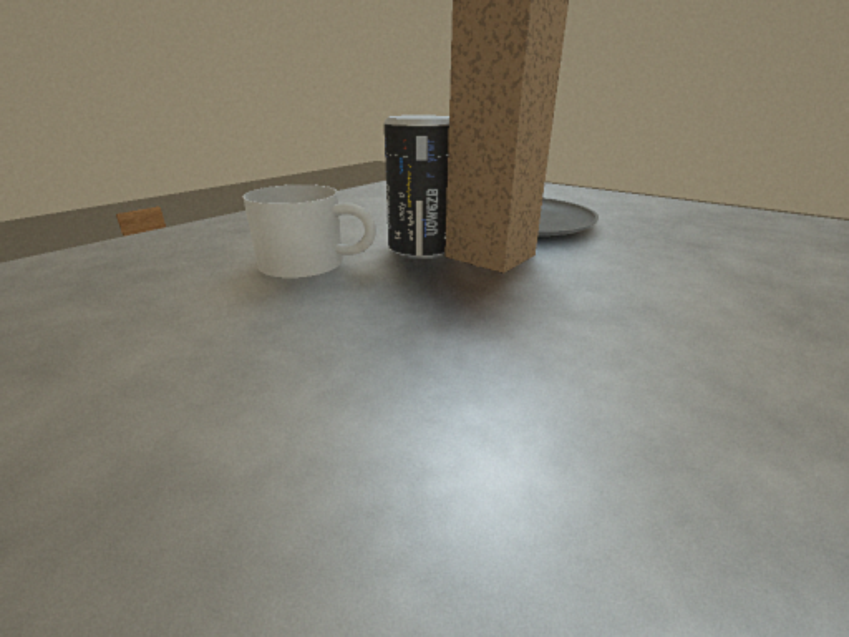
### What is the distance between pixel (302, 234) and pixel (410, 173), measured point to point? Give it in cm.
10.6 cm

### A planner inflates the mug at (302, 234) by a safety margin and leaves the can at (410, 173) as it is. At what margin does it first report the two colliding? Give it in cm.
3.0 cm

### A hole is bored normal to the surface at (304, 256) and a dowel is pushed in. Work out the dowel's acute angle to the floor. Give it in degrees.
1°

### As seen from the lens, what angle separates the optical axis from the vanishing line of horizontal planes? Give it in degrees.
28°

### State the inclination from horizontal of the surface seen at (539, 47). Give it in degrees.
90°

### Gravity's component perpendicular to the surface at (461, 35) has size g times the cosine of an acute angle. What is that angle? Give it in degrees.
90°

